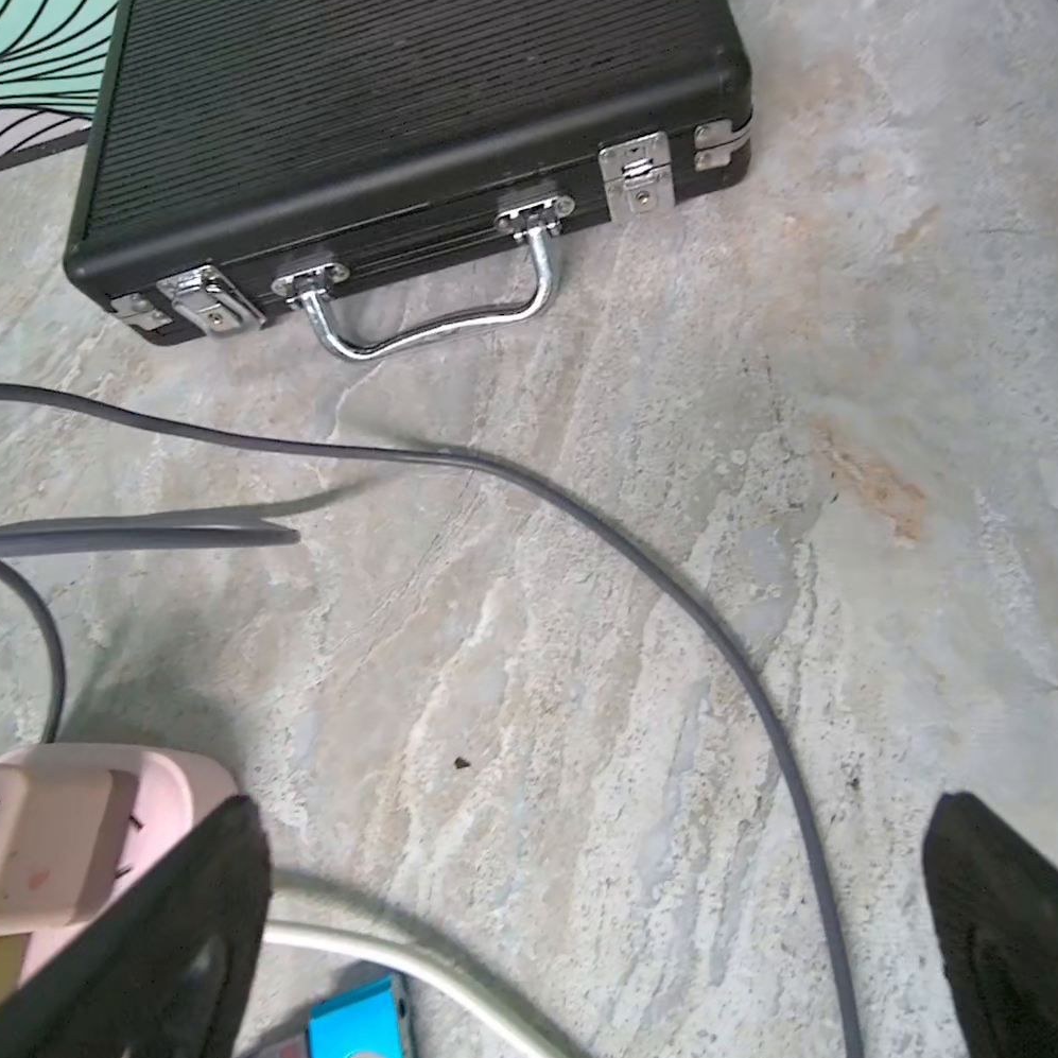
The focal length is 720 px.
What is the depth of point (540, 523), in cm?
29.0
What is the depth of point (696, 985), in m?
0.22
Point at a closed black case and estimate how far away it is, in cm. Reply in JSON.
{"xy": [414, 55], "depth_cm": 31.9}
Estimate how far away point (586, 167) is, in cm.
30.0
